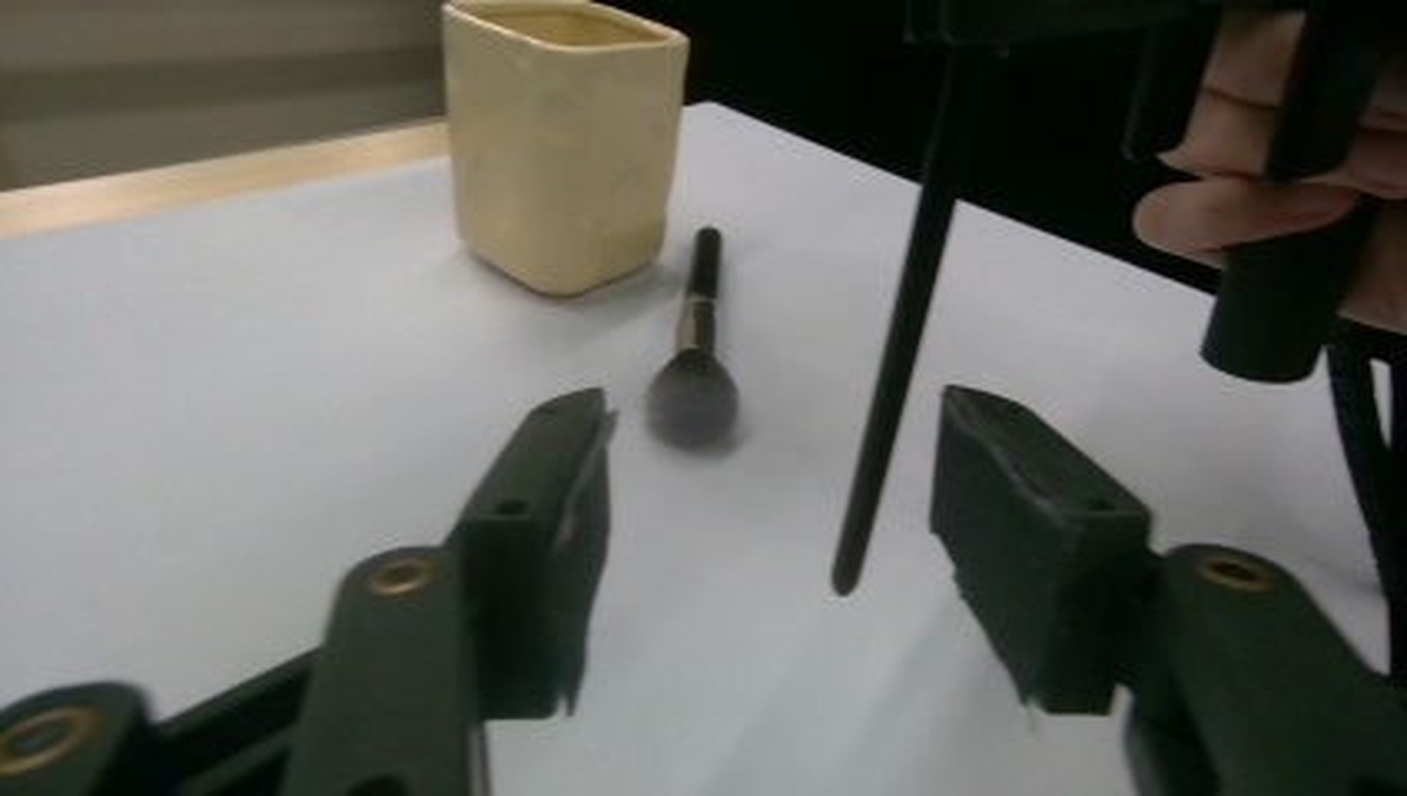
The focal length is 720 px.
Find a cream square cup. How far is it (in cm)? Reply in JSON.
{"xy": [565, 71], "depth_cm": 25.9}
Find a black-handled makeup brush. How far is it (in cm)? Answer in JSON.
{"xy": [691, 406], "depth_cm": 24.8}
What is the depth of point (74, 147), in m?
1.181
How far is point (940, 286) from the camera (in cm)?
39.6
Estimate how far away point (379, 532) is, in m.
0.210
